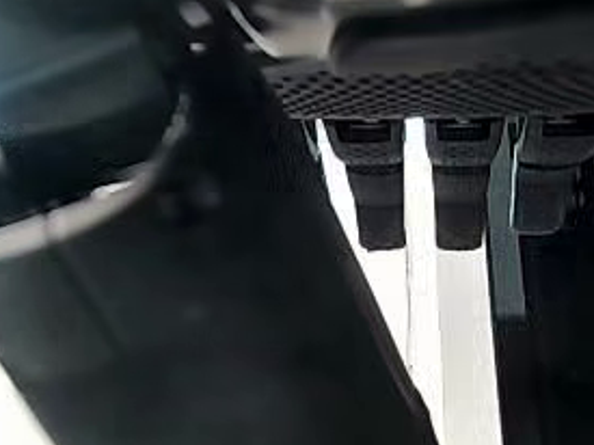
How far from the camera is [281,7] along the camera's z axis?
55 mm

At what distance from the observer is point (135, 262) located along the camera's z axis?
5.3 cm

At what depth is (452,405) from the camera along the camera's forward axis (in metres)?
0.42

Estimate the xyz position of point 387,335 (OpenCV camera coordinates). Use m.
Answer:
(0.010, 0.012, 0.071)

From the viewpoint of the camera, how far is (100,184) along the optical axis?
2.43 inches

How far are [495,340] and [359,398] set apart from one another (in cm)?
41.3

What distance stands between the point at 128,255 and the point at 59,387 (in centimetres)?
1.4

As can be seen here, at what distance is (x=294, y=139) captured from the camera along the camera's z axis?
0.06 m

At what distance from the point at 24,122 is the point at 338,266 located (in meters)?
0.03

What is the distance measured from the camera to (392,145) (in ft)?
0.47

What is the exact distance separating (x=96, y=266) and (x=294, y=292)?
0.02 metres

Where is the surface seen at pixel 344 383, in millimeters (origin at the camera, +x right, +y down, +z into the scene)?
(4, 15, 59)

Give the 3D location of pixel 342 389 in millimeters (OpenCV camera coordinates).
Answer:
(4, 15, 59)

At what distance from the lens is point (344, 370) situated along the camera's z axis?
0.06 meters

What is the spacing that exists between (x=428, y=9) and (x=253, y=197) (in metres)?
0.02

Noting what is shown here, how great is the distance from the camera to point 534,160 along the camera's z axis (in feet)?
0.49

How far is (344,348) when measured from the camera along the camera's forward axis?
0.196 ft
